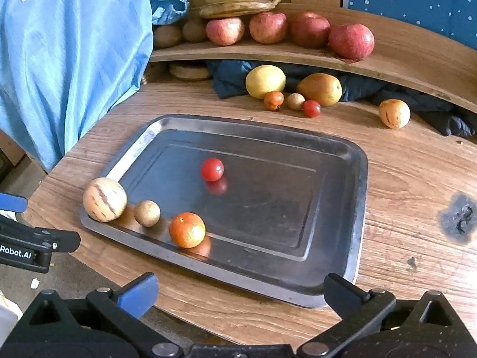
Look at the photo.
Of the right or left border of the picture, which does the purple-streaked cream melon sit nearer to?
Left.

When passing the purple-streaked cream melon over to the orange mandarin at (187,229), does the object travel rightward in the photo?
Yes.

